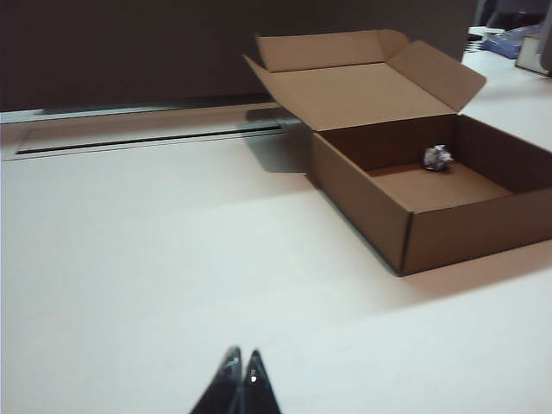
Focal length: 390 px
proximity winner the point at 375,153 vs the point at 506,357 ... The point at 506,357
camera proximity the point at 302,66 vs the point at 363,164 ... The point at 363,164
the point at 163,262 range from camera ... 34.3 centimetres
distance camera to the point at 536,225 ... 35.3 centimetres
